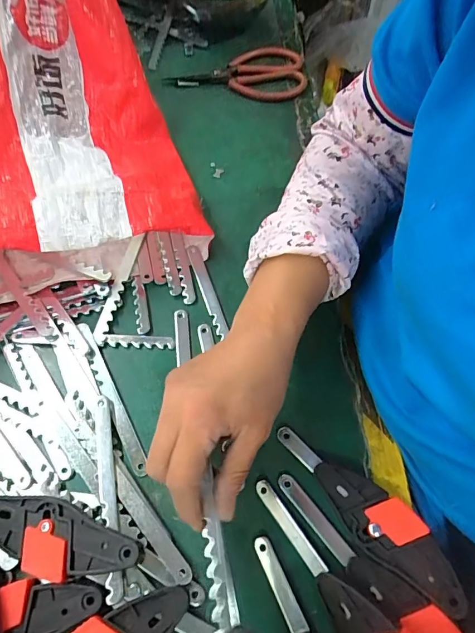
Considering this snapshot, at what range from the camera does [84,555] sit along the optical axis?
0.965 feet

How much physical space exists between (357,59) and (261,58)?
0.598 metres

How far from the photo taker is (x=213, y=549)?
0.868ft

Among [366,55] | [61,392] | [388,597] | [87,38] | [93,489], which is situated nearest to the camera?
[388,597]

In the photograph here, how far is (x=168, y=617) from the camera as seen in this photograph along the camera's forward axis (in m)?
0.285

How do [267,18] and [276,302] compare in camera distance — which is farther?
[267,18]

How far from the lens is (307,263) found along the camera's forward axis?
0.317m

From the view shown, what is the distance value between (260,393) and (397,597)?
0.575 ft

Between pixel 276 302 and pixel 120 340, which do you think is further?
pixel 120 340

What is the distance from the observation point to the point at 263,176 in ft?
1.668

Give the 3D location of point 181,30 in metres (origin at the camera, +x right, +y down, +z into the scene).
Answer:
(-0.076, -0.386, 0.572)

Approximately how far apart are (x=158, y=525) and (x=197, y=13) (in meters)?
0.593

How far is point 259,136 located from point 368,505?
1.402 feet

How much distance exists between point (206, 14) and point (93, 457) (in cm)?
54.0

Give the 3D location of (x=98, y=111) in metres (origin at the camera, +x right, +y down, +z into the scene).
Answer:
(-0.150, -0.222, 0.460)

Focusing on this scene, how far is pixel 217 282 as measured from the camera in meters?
0.433

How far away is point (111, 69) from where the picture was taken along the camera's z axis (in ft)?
1.437

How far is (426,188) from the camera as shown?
25.1cm

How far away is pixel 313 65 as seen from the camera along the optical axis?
38.22 inches

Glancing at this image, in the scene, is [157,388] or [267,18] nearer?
[157,388]

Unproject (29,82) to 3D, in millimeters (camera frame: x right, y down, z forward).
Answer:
(-203, -228, 414)

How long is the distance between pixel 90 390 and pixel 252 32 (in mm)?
564

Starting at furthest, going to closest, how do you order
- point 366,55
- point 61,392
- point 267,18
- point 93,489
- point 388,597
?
point 366,55
point 267,18
point 61,392
point 93,489
point 388,597
